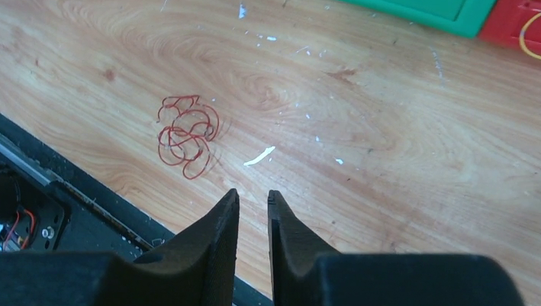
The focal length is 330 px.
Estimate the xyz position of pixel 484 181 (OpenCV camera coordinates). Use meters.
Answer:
(0.152, 0.021, 0.232)

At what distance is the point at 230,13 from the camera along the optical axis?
0.31 metres

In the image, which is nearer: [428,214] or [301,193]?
[428,214]

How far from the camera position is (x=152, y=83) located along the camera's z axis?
1.137 ft

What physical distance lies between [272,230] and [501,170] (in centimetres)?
20.8

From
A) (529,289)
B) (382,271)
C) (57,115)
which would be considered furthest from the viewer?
(57,115)

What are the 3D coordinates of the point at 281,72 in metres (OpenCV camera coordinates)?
(0.009, -0.072, 0.292)

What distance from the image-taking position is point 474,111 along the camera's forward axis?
23.6 centimetres

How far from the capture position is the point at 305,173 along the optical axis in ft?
0.92

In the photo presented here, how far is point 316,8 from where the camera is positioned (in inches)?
11.10

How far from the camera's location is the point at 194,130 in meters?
0.32

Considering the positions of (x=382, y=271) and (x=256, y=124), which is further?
(x=256, y=124)

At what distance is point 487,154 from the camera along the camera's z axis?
0.761 feet

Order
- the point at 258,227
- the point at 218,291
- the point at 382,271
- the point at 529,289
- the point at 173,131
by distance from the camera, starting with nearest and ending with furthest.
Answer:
the point at 382,271, the point at 218,291, the point at 529,289, the point at 258,227, the point at 173,131

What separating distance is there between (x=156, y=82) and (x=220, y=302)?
0.988 feet

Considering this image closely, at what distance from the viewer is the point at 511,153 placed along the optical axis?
0.744 feet

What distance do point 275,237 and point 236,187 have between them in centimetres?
21.7

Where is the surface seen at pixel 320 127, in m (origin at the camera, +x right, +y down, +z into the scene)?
(0.042, -0.021, 0.277)

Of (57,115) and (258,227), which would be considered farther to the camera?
(57,115)

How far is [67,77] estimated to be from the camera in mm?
396

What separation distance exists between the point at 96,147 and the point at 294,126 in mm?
240

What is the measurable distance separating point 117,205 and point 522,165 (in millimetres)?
378

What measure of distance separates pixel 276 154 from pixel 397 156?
10.0cm
